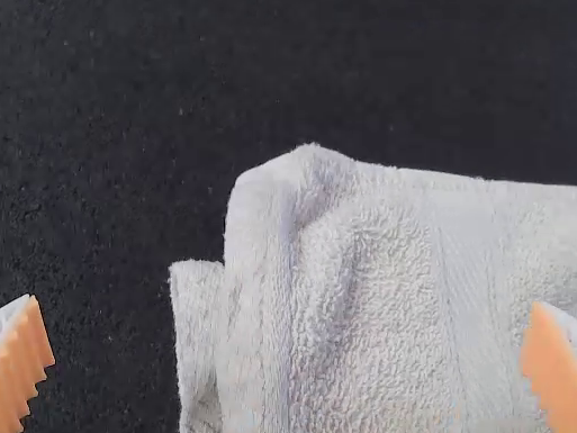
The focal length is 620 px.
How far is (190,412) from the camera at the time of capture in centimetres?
16.4

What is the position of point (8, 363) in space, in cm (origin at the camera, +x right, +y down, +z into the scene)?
(-5.3, 2.8, 10.3)

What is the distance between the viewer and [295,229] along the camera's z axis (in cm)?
18.6

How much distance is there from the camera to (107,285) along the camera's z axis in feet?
0.58

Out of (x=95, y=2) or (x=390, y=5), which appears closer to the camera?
(x=95, y=2)

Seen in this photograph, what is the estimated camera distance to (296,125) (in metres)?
0.20

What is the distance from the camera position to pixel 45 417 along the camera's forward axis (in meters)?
0.16

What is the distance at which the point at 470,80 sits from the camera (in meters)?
0.22

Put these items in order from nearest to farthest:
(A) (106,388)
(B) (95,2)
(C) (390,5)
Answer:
1. (A) (106,388)
2. (B) (95,2)
3. (C) (390,5)

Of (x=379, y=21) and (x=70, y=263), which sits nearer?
(x=70, y=263)

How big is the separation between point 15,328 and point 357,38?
16.3 centimetres

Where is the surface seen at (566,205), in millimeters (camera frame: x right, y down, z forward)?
(101, -4, 205)

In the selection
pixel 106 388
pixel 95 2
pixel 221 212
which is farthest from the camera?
pixel 95 2

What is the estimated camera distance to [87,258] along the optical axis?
178 millimetres

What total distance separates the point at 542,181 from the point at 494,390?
3.26 inches

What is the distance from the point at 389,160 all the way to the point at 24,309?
131mm

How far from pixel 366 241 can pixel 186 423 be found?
77mm

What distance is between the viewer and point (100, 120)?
0.19 m

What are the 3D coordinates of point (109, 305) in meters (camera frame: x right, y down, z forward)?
(-0.052, 0.026, 0.174)

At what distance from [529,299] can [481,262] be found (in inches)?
0.81

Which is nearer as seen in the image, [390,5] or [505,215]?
[505,215]

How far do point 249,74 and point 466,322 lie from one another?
109 millimetres

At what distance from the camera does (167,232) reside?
18.5 cm
